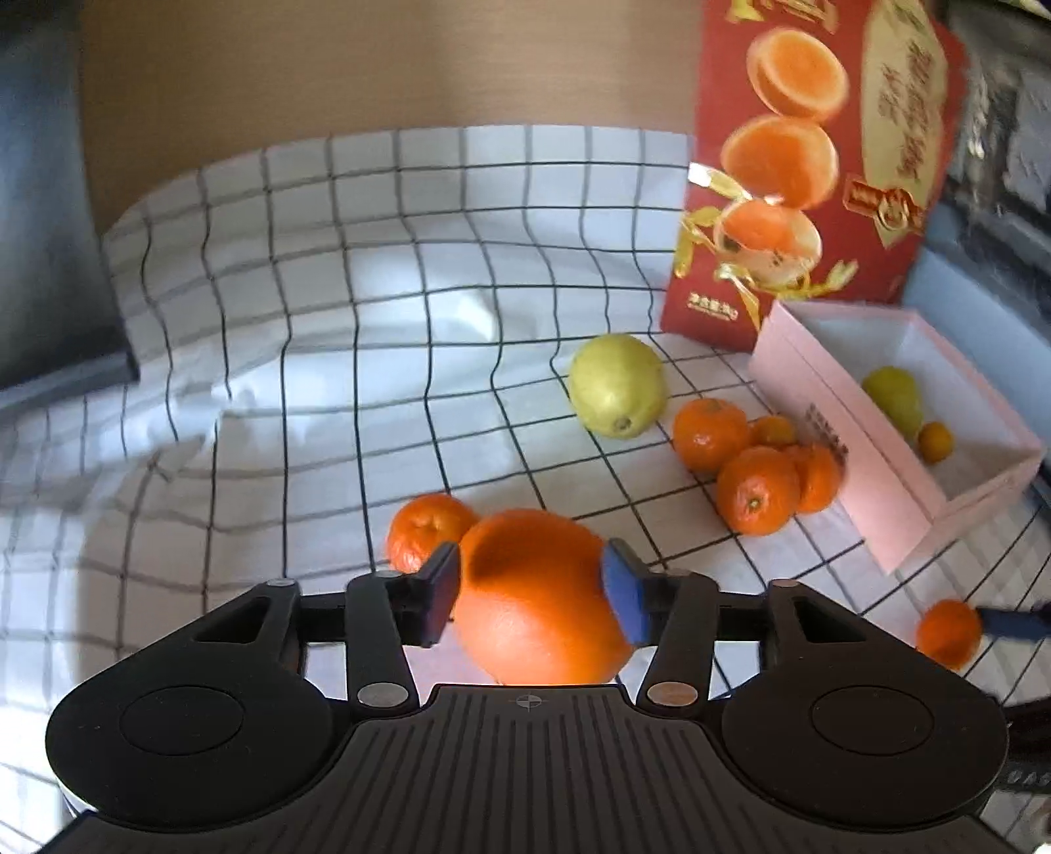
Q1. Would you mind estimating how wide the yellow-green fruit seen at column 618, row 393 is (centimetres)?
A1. approx. 5.5 centimetres

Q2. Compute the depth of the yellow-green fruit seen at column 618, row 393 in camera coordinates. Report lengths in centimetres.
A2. approx. 26.5 centimetres

